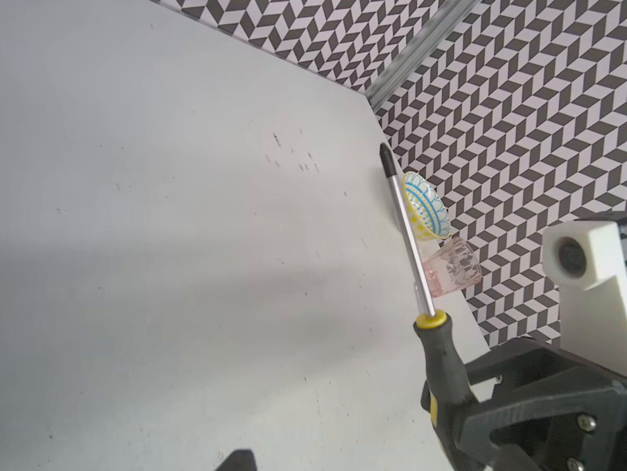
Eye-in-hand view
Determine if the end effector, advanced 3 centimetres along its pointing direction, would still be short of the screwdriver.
Yes.

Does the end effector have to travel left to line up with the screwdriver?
No.

